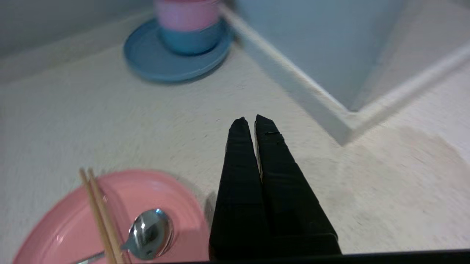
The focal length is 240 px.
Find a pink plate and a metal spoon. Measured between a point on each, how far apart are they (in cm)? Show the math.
Pink plate: pixel (118, 216), depth ≈ 29.1 cm
Metal spoon: pixel (146, 234), depth ≈ 27.6 cm
Difference in the image plane ≈ 4.4 cm
Depth difference = 29.1 − 27.6 = 1.5 cm
Distance = √(difference in the image plane² + depth difference²) = √(4.4² + 1.5²) = 4.6 cm
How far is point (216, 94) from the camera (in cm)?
42.2
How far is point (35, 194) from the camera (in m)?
0.327
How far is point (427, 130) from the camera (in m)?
0.360
